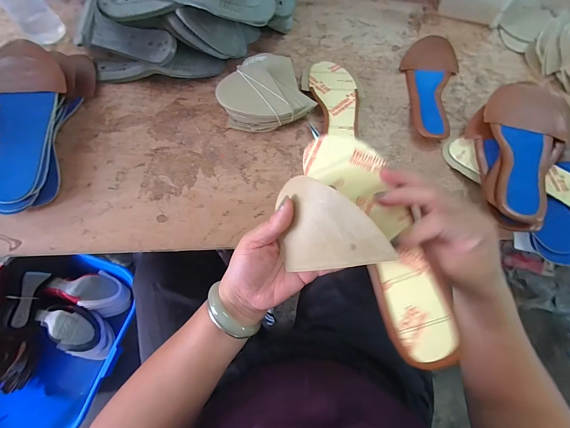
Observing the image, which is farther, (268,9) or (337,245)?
(268,9)

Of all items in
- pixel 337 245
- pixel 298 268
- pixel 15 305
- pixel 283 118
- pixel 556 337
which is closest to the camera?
pixel 337 245

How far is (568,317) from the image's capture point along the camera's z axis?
1.020m

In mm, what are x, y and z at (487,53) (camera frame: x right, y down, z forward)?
(399, -317, 521)

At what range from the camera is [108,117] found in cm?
43.8

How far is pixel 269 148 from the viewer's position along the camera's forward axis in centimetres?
42.7

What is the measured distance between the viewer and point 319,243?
243 mm

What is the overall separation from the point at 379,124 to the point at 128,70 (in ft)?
1.440

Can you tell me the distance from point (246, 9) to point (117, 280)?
0.957 metres

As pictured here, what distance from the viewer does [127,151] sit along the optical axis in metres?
0.418

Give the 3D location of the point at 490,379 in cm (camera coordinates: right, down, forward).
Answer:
(21.7, 17.5, 27.8)

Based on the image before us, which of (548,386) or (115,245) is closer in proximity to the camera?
(548,386)

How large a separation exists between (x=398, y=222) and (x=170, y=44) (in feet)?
1.418

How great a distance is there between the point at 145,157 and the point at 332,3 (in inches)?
19.77

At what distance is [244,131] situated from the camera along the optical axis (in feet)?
1.431

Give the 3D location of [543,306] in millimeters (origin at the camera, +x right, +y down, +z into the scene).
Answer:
(1003, 358, 1023)

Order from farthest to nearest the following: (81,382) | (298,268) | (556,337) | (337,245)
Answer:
(556,337), (81,382), (298,268), (337,245)

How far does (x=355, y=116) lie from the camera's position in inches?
16.94

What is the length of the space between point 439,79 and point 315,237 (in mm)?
437

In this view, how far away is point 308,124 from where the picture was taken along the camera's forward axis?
44.4cm

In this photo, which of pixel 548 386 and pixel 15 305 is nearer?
pixel 548 386

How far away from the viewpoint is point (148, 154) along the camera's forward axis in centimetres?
41.6

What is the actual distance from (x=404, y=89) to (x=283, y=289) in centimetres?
42.5
